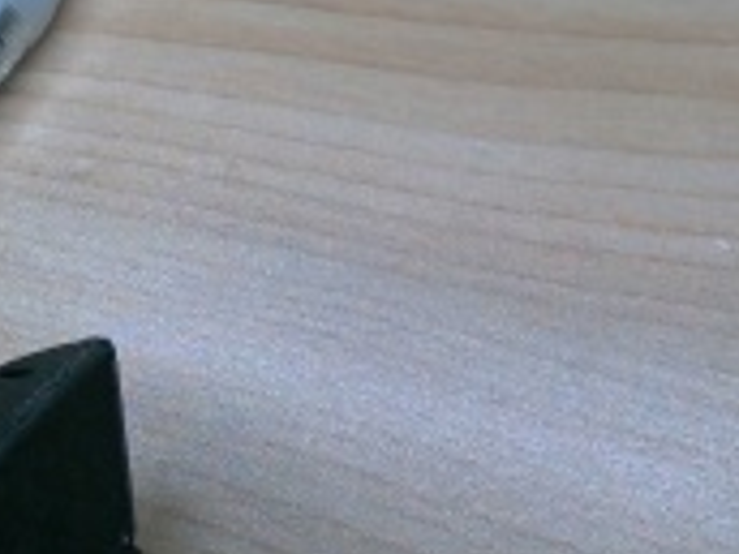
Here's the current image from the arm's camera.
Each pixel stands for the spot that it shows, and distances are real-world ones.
Checking: how far is the spot at (161, 392) from the spot at (573, 191)? Tell me briefly.
Around 0.058 metres.
Determine whether the spot at (161, 392) is positioned at a distance of less than 0.082 metres from the camera.
no
depth from camera for the spot at (573, 191)
Tell me briefly.
Depth: 0.122 metres.
I need to know: is the spot at (247, 337) nearer the camera than the spot at (448, 36) is?
yes
Which sits in front relative to the camera, the spot at (599, 203) or the spot at (109, 461)? Tell me briefly.
The spot at (109, 461), by the look of it.
